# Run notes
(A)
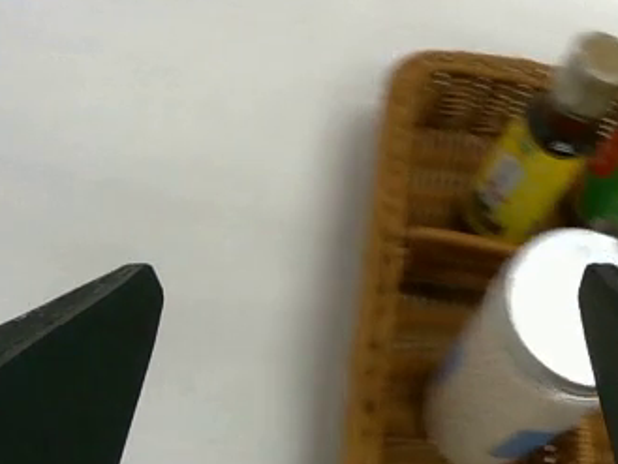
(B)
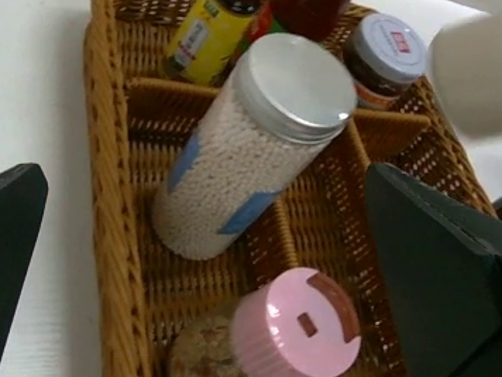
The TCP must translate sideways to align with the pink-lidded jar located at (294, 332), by 36 mm right.
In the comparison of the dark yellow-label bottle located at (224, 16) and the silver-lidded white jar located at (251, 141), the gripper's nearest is the silver-lidded white jar.
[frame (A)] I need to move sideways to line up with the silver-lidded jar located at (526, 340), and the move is 49 mm right.
